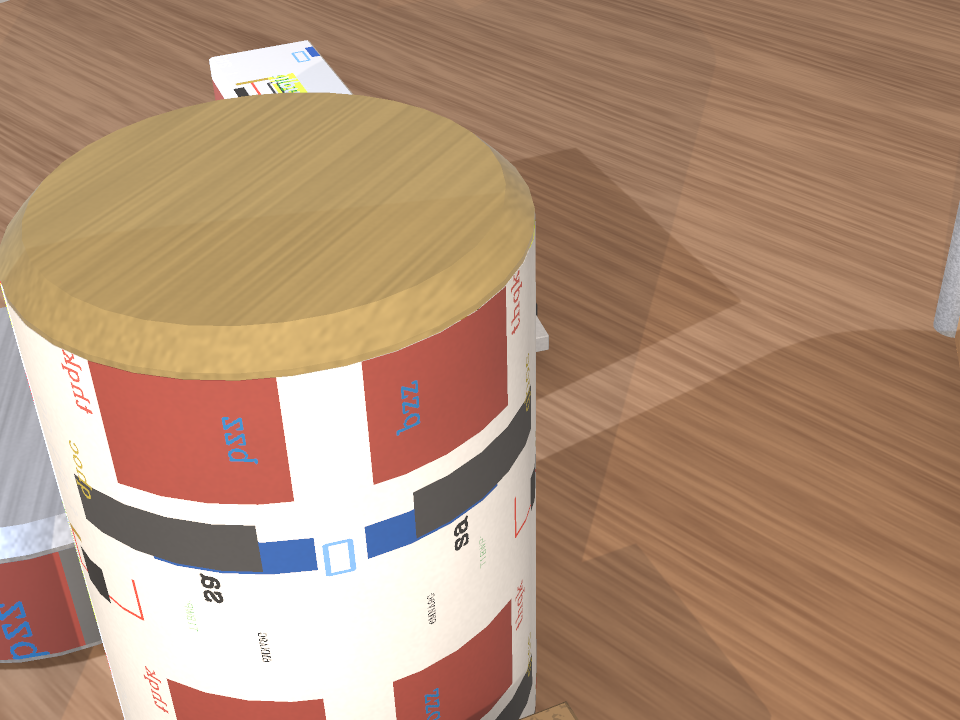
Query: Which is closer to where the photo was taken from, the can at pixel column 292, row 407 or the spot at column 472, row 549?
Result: can at pixel column 292, row 407
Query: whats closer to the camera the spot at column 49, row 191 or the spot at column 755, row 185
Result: spot at column 49, row 191
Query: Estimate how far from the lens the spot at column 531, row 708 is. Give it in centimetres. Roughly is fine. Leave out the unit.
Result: 23
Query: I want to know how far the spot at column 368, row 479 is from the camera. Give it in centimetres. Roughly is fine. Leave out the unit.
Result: 17
